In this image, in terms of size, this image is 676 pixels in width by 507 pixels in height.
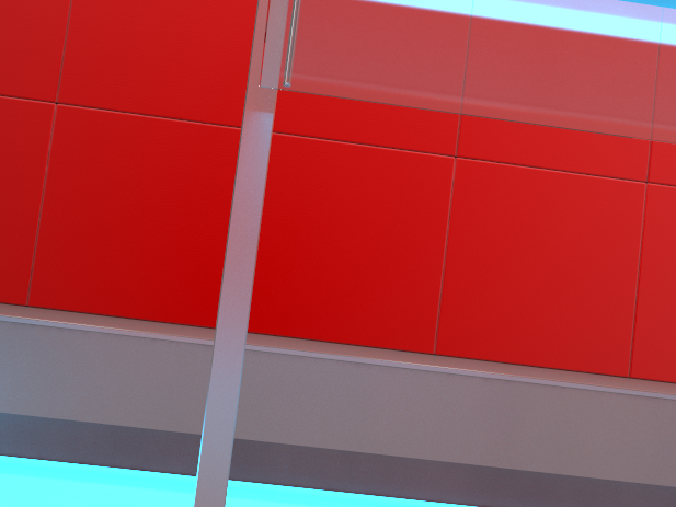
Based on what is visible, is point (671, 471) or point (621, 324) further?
point (621, 324)

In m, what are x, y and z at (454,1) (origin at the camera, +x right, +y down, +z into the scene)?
(0.06, -0.13, 0.49)

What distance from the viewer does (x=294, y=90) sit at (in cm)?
72

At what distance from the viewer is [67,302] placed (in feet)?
7.65

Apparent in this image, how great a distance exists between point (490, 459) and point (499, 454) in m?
0.02

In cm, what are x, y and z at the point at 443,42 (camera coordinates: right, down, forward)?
(6, -12, 56)

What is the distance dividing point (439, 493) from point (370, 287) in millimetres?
717

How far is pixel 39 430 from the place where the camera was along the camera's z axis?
68.1 inches

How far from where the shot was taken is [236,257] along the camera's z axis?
0.77 meters

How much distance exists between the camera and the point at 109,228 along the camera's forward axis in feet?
7.72

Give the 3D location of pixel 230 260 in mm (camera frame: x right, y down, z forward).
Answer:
(-85, 5, 766)

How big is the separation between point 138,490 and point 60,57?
1.23m

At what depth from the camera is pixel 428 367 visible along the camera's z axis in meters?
1.61

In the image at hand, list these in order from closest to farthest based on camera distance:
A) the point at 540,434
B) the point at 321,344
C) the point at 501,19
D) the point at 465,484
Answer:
the point at 501,19 → the point at 540,434 → the point at 465,484 → the point at 321,344

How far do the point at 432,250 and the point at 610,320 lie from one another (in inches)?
19.2

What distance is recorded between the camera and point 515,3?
0.48 metres

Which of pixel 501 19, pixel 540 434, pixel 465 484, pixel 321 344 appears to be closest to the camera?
pixel 501 19

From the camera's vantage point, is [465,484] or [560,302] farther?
[560,302]

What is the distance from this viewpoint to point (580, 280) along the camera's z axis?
2470mm

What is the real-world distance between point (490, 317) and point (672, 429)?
2.71 feet

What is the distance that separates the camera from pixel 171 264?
2.36 metres

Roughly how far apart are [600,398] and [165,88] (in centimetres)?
132

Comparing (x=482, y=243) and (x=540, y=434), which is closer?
(x=540, y=434)
